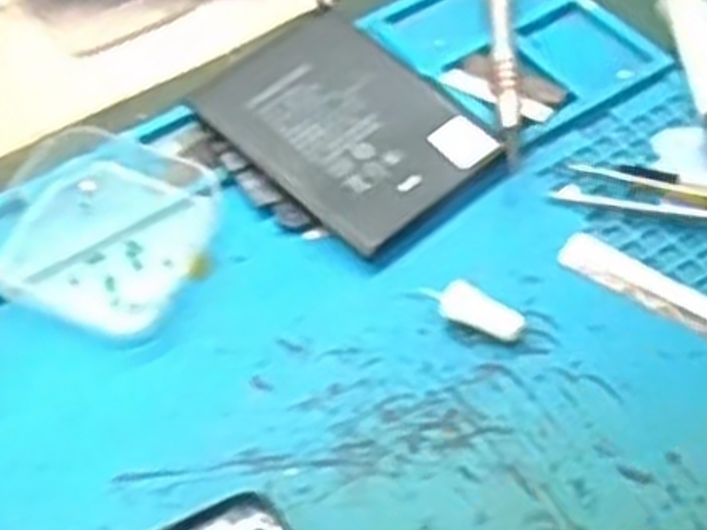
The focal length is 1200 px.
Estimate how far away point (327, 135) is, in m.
0.386
